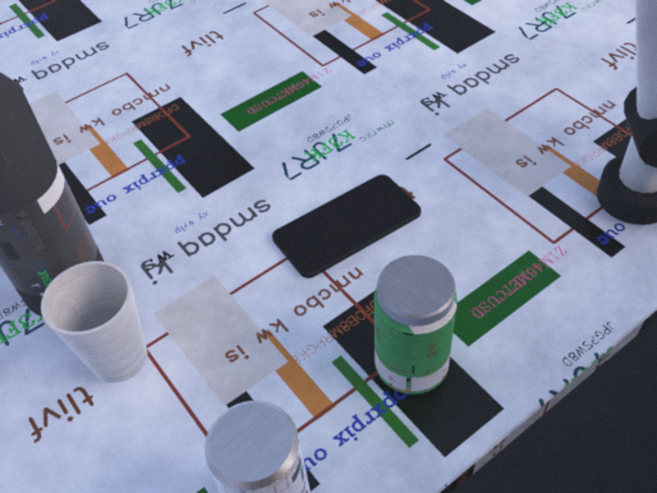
Query: What's the length of the vector from the phone at <345, 225> to the can at <255, 450>?
Result: Roughly 32.5 cm in a straight line.
Query: From the camera's point of view, is the jar at <414, 323> more than 90 cm away? Return a boolean.
Result: False
Query: How far is the cup at <90, 308> from where the picture was taken?
Result: 68.2 cm from the camera.
Query: Would the can at <255, 450> be more than 100 cm from the camera in this shot? Return a boolean.
Result: False
Query: Please verify whether the lens is less than 200 cm from the point at <476, 426>. Return a boolean.
Result: True
Query: I'm trying to figure out if the point at <94, 220> or the point at <16, 16> is closer to the camera. Which?
Result: The point at <94, 220> sits closer.
Query: Along the viewing direction, how far away is the phone at <345, 225>?
Result: Close to 78.2 cm.
